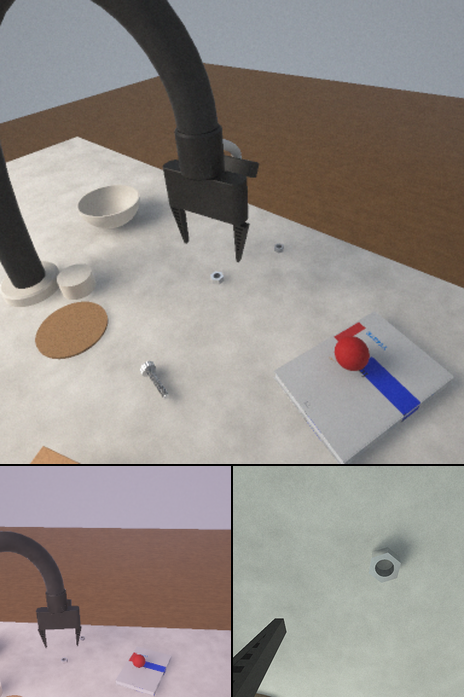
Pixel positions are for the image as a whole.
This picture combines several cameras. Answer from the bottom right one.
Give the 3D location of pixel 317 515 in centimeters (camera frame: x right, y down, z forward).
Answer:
(-1.9, -4.1, 16.2)

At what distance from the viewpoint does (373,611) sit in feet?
0.629

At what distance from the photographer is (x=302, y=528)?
167 mm

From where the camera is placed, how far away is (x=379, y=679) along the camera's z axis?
8.91 inches

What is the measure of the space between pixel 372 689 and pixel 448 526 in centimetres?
16.2

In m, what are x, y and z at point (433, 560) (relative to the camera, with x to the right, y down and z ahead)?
(0.058, -0.015, 0.166)

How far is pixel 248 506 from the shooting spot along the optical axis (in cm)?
16.5

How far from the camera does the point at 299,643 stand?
0.708 ft

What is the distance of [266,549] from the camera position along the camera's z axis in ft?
0.583

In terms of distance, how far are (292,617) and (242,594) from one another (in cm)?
4.0

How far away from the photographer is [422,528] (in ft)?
0.515

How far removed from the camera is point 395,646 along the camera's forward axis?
0.206 m
